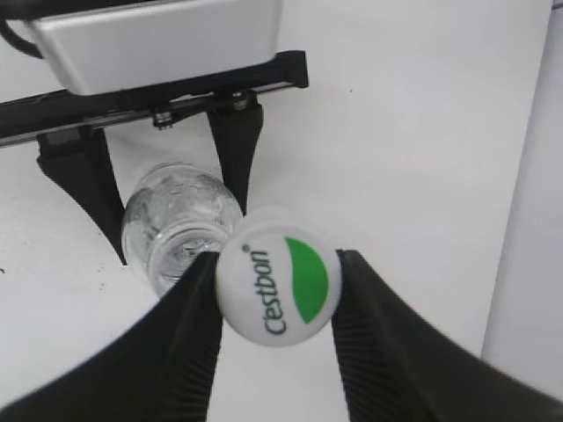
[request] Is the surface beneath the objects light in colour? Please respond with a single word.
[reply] Yes
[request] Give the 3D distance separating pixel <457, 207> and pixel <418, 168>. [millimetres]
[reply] 54 mm
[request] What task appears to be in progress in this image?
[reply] A gripper appears to be grasping or releasing a clear plastic bottle.
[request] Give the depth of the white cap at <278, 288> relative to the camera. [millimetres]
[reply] 103 mm
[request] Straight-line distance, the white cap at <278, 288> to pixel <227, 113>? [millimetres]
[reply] 129 mm
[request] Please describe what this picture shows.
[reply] The picture shows a clear bottle with a white and green cap labelled "cestbon" positioned between the black fingers of a gripper, above a pale surface.
